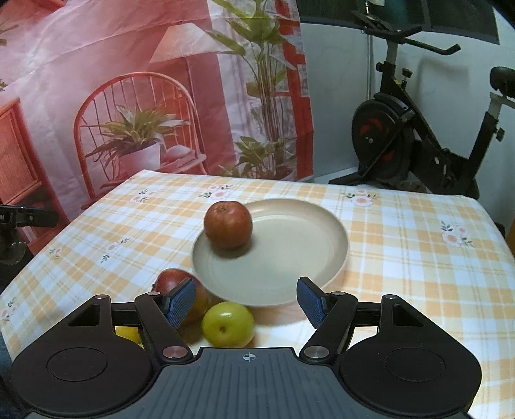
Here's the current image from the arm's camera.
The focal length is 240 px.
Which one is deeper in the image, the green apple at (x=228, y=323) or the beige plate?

The beige plate.

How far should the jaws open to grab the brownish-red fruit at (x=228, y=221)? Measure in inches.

Roughly 2.5in.

